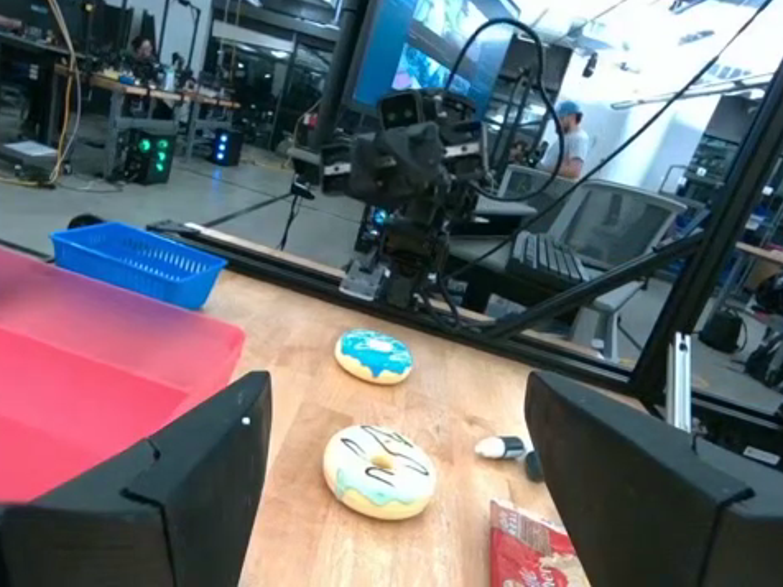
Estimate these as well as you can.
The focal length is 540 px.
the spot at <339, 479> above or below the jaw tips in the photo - below
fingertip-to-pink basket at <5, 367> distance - 0.400 metres
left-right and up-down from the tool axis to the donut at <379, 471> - right by 0.011 metres / down by 0.183 metres
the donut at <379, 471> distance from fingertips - 0.278 metres
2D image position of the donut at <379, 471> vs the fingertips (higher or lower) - lower
